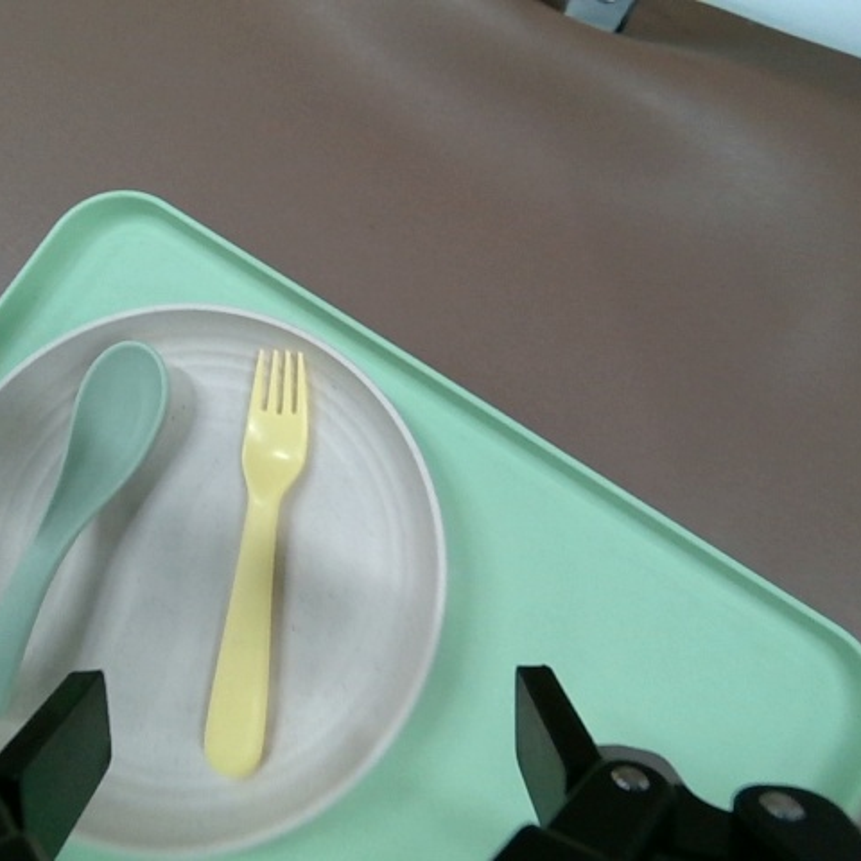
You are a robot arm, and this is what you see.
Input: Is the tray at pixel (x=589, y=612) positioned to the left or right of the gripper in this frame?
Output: Right.
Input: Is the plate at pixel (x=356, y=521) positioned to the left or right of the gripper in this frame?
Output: Right.
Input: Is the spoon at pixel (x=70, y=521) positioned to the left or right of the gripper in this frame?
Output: Left.
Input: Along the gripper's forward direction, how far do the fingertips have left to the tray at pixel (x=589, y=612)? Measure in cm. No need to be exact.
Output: About 9 centimetres.
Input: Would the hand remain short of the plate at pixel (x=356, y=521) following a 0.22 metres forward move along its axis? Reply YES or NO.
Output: NO.
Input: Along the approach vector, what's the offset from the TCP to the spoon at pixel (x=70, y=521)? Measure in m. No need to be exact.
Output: About 0.09 metres.
